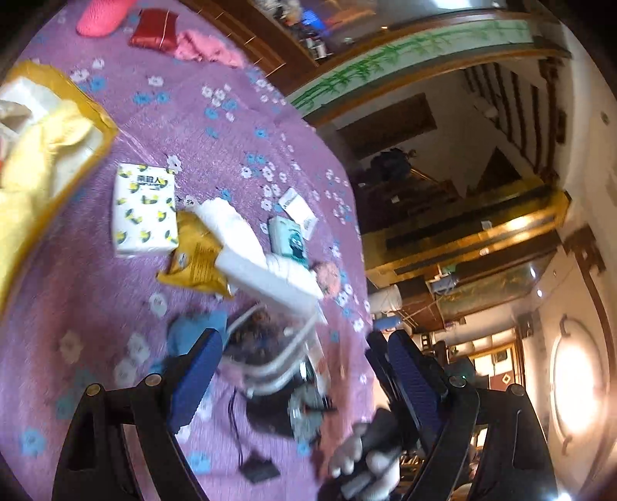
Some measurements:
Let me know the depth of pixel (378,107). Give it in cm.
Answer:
Roughly 366.3 cm.
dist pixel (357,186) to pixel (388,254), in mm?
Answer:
Roughly 1446 mm.
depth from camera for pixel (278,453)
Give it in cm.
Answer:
Roughly 19.6 cm.
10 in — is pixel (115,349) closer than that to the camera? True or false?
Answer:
True.
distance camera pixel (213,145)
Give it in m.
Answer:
Roughly 0.259 m.
